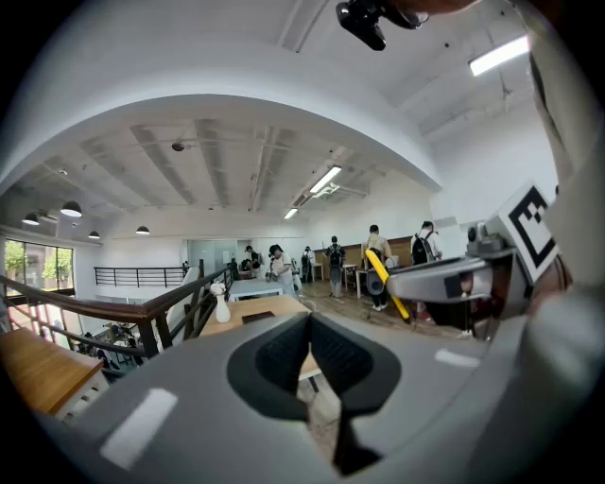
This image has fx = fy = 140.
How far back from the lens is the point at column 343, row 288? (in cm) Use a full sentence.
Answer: From the lens, the point at column 343, row 288 is about 439.1 cm away.
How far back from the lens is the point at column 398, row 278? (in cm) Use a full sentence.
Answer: From the lens, the point at column 398, row 278 is about 13.3 cm away.
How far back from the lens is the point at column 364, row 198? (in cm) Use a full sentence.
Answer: From the lens, the point at column 364, row 198 is about 402.0 cm away.
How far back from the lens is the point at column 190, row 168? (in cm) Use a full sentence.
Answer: From the lens, the point at column 190, row 168 is about 306.8 cm away.
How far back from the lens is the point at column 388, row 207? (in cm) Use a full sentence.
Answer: From the lens, the point at column 388, row 207 is about 331.4 cm away.
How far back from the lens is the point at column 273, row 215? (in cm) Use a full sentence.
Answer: From the lens, the point at column 273, row 215 is about 633.8 cm away.
